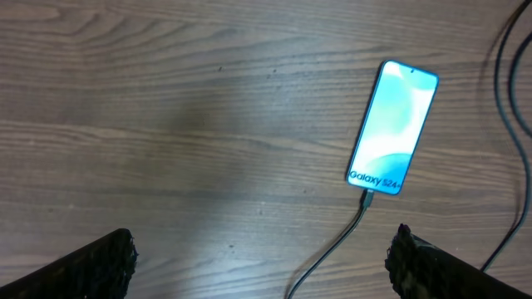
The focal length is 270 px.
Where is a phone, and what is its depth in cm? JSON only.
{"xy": [405, 84], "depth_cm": 32.4}
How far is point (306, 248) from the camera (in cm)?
35.7
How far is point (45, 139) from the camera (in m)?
0.303
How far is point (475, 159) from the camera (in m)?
0.360
